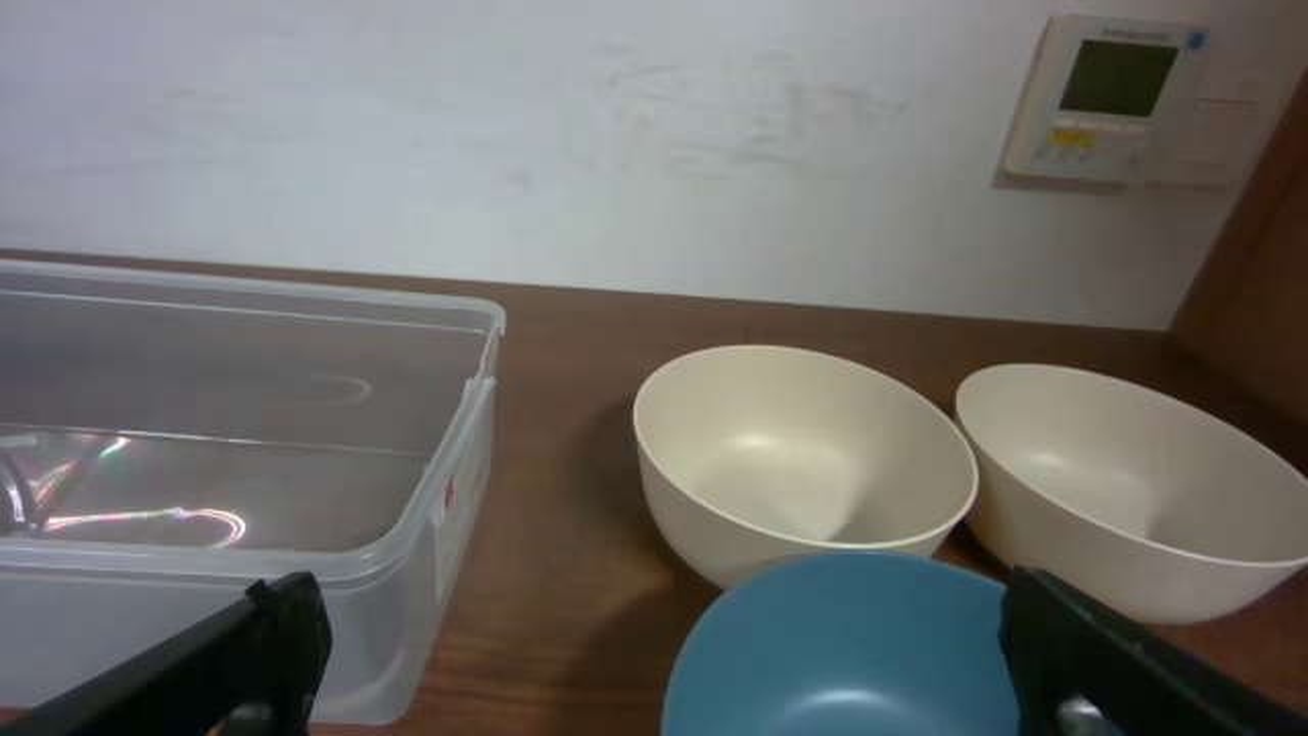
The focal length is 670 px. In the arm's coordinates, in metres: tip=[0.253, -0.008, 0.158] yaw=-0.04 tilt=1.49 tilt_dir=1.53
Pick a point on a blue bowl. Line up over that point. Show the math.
Blue bowl: pixel (859, 655)
Where the gripper would land: below the picture
Gap right in the picture ≈ 0.097 m
Gap up in the picture ≈ 0.111 m
Picture right, in the arm's axes = (cos(yaw), sin(yaw)) = (cos(-0.04), sin(-0.04)) = (0.999, -0.040)
Picture up, in the arm's axes = (-sin(yaw), cos(yaw)) = (0.040, 0.999)
Move = gap right * picture right + gap up * picture up = 0.097 * (0.999, -0.040) + 0.111 * (0.040, 0.999) = (0.101, 0.107) m
Goal = tip + move = (0.253, -0.008) + (0.101, 0.107) = (0.354, 0.099) m
Distance to move = sqrt(0.101^2 + 0.107^2) = 0.147 m
Lined up to begin with (within 0.02 m)? 0.147 >= 0.02, so no
